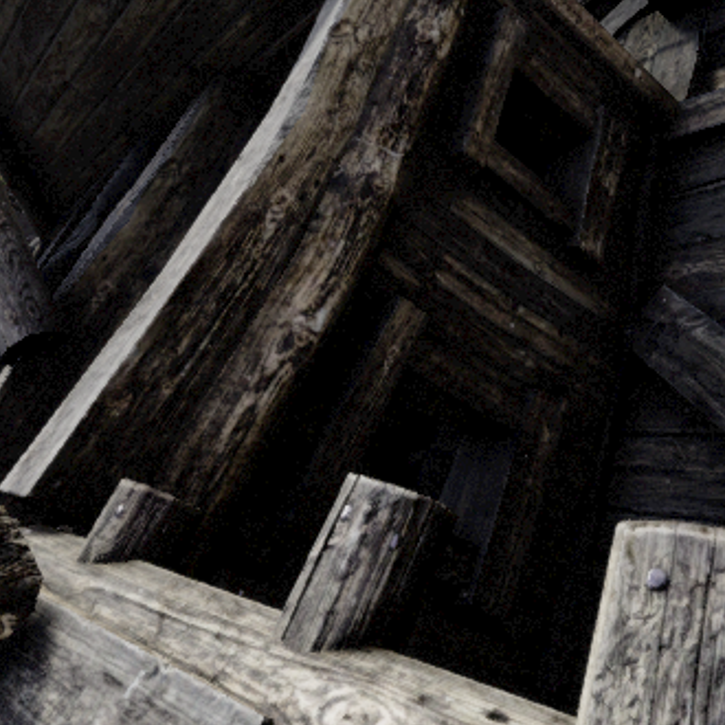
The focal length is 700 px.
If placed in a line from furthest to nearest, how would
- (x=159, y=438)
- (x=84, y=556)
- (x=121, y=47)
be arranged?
1. (x=121, y=47)
2. (x=159, y=438)
3. (x=84, y=556)

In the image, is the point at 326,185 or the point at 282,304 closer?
the point at 282,304

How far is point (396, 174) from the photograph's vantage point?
387cm

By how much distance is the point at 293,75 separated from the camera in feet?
13.1

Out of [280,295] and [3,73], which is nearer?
[280,295]

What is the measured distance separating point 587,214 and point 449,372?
1.71 metres

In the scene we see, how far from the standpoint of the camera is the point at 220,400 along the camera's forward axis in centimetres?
323

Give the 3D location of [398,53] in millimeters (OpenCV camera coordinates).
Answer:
(219, -1883, 4055)

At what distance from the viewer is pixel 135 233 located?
221 inches

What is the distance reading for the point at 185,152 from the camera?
593 cm

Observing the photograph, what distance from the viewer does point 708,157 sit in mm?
5415

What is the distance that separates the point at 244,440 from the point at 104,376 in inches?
26.1

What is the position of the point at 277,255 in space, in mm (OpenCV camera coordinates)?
(-422, -551, 3489)

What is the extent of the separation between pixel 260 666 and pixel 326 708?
0.77ft

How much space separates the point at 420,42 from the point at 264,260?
181 centimetres

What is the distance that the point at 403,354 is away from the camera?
3813 mm

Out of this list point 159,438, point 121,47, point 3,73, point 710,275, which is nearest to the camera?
point 159,438

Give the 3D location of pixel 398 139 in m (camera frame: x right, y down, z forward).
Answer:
(0.21, -1.29, 3.89)

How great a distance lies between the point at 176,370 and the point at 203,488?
20.6 inches

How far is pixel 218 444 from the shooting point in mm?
3162

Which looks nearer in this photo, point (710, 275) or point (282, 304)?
point (282, 304)

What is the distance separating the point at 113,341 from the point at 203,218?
2.55 ft

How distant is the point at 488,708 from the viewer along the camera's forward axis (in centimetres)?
138
